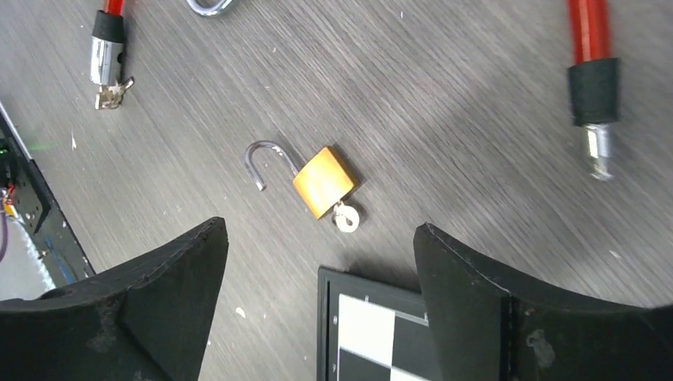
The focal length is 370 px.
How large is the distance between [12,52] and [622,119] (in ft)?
2.004

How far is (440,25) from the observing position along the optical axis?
0.621 feet

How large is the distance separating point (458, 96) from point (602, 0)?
67 millimetres

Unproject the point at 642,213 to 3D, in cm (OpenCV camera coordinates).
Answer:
(13.2, 1.0, 16.2)

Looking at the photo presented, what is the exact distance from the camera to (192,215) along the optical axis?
321 mm

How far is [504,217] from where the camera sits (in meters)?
0.191

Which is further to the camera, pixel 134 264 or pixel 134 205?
pixel 134 205

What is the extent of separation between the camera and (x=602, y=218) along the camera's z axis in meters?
0.170

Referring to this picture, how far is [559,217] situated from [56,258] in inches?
22.33

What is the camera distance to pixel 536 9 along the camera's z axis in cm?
16.8

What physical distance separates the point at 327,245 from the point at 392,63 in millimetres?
123

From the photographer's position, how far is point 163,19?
293mm

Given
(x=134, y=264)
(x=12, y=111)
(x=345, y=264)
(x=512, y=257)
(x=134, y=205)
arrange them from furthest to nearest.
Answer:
(x=12, y=111), (x=134, y=205), (x=345, y=264), (x=512, y=257), (x=134, y=264)

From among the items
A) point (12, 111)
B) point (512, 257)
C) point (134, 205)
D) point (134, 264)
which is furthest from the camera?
point (12, 111)

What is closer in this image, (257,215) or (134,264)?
(134,264)

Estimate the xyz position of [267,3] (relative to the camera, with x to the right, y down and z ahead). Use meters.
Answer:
(-0.045, -0.122, 0.239)

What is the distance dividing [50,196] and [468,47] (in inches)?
20.33

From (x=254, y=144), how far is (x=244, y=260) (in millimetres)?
96

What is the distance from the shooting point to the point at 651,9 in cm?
14.9

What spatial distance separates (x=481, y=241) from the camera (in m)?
0.200

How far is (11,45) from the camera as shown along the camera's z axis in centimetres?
44.1

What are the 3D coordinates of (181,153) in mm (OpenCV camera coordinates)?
(-132, -32, 313)

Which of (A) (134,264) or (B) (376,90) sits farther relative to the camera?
(B) (376,90)
